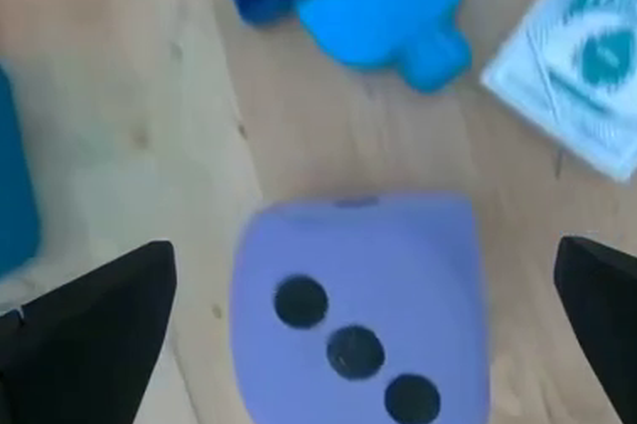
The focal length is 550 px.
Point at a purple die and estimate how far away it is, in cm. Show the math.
Pixel: (354, 322)
Edges: (233, 335), (485, 324)
Apparent size = √((485 - 233)² + (335 - 324)²) = 252 px
Physical size ≈ 7.6 cm
Depth = focal length · physical size / apparent size = 550 · 7.6 / 252 = 16.6 cm
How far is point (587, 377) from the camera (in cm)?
22.2
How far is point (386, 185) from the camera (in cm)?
23.5
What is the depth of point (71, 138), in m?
0.265
